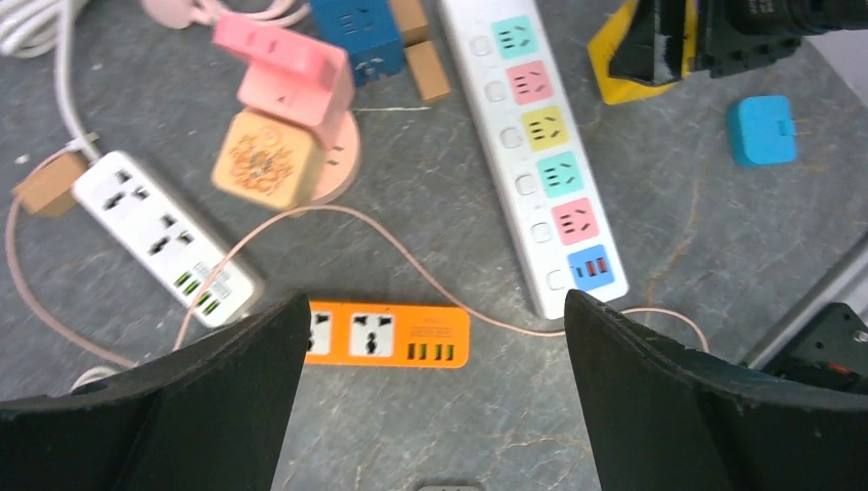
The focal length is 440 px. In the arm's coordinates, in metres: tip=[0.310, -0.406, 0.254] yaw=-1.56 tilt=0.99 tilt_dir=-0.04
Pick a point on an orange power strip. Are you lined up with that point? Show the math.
Orange power strip: at (369, 335)
Where the gripper would land if lowered vertically: (417, 297)
Offset right in the image ≈ -0.040 m
Offset up in the image ≈ -0.030 m
Image right, in the arm's axes = (cos(yaw), sin(yaw)) = (cos(-1.56), sin(-1.56)) = (0.011, -1.000)
Image up, in the arm's axes = (-sin(yaw), cos(yaw)) = (1.000, 0.011)
Move = offset right × image right + offset up × image up = -0.040 × (0.011, -1.000) + (-0.030) × (1.000, 0.011) = (-0.030, 0.040) m
New position = tip + move = (0.310, -0.406) + (-0.030, 0.040) = (0.280, -0.366) m
Length of the move = √((-0.030)² + 0.040²) = 0.050 m
Lined up (within 0.02 m)? 0.050 ≥ 0.02, so no
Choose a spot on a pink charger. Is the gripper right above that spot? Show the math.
Pink charger: at (314, 79)
Where the gripper would land if lowered vertically: (417, 297)
Offset right in the image ≈ -0.064 m
Offset up in the image ≈ 0.129 m
Image right, in the arm's axes = (cos(yaw), sin(yaw)) = (cos(-1.56), sin(-1.56)) = (0.011, -1.000)
Image up, in the arm's axes = (-sin(yaw), cos(yaw)) = (1.000, 0.011)
Move = offset right × image right + offset up × image up = -0.064 × (0.011, -1.000) + 0.129 × (1.000, 0.011) = (0.128, 0.065) m
New position = tip + move = (0.310, -0.406) + (0.128, 0.065) = (0.438, -0.341) m
Length of the move = √(0.128² + 0.065²) = 0.144 m
Lined up (within 0.02 m)? 0.144 ≥ 0.02, so no
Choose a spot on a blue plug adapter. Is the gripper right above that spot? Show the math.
Blue plug adapter: at (761, 123)
Where the gripper would land if lowered vertically: (417, 297)
Offset right in the image ≈ 0.323 m
Offset up in the image ≈ 0.159 m
Image right, in the arm's axes = (cos(yaw), sin(yaw)) = (cos(-1.56), sin(-1.56)) = (0.011, -1.000)
Image up, in the arm's axes = (-sin(yaw), cos(yaw)) = (1.000, 0.011)
Move = offset right × image right + offset up × image up = 0.323 × (0.011, -1.000) + 0.159 × (1.000, 0.011) = (0.163, -0.321) m
New position = tip + move = (0.310, -0.406) + (0.163, -0.321) = (0.473, -0.727) m
Length of the move = √(0.163² + (-0.321)²) = 0.360 m
Lined up (within 0.02 m)? 0.360 ≥ 0.02, so no
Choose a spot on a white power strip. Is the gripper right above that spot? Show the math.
White power strip: at (495, 31)
Where the gripper would land if lowered vertically: (417, 297)
Offset right in the image ≈ 0.067 m
Offset up in the image ≈ 0.226 m
Image right, in the arm's axes = (cos(yaw), sin(yaw)) = (cos(-1.56), sin(-1.56)) = (0.011, -1.000)
Image up, in the arm's axes = (-sin(yaw), cos(yaw)) = (1.000, 0.011)
Move = offset right × image right + offset up × image up = 0.067 × (0.011, -1.000) + 0.226 × (1.000, 0.011) = (0.227, -0.065) m
New position = tip + move = (0.310, -0.406) + (0.227, -0.065) = (0.537, -0.471) m
Length of the move = √(0.227² + (-0.065)²) = 0.236 m
Lined up (within 0.02 m)? 0.236 ≥ 0.02, so no
